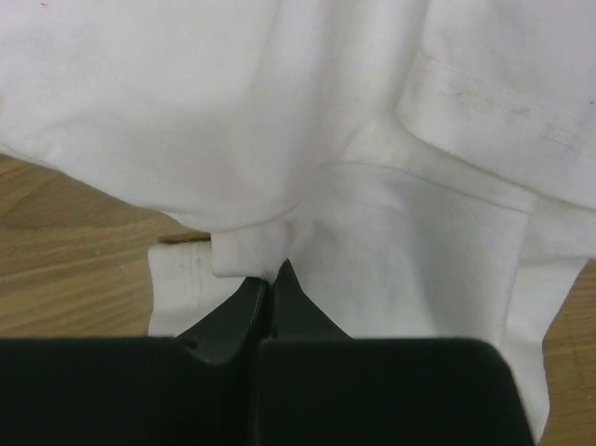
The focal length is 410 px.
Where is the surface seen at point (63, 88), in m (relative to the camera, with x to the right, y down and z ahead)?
(-0.080, -0.046, 0.136)

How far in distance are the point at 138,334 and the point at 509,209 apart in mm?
155

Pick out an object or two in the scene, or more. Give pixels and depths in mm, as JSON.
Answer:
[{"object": "white cloth", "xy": [215, 88], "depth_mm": 136}]

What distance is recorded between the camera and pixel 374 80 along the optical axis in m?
0.129

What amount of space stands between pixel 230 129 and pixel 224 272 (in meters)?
0.050

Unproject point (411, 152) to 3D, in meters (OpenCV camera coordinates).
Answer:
(0.038, -0.024, 0.136)

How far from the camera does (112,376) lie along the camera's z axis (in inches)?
1.27

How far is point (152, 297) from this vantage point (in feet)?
0.561

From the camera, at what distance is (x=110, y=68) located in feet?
0.440

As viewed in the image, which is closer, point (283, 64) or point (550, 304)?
point (283, 64)

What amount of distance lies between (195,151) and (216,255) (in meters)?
0.038

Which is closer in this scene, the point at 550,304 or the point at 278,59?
the point at 278,59

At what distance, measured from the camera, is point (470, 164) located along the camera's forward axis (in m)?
0.133

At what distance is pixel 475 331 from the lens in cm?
14.4

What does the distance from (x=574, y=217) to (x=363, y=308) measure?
0.077 metres

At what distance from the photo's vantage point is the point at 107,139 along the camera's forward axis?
0.140 metres

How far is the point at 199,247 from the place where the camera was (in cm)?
15.8
